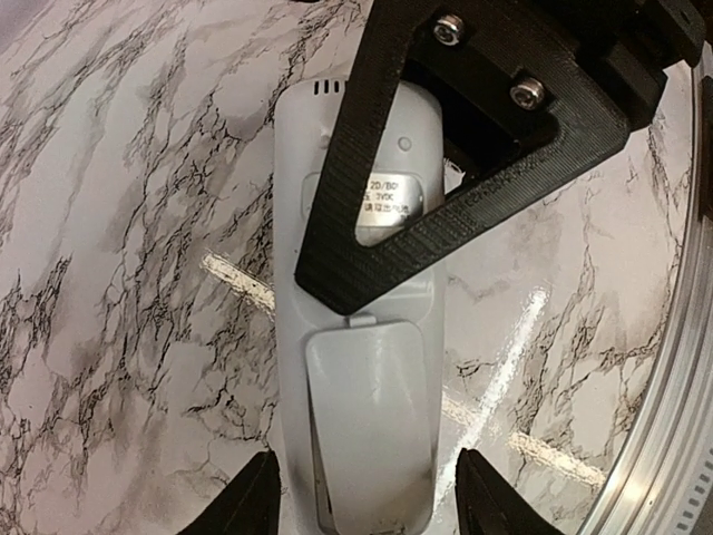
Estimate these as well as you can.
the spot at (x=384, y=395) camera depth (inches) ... 3.4
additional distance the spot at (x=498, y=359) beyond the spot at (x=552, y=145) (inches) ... 5.1
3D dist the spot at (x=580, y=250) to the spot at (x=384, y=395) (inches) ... 7.5
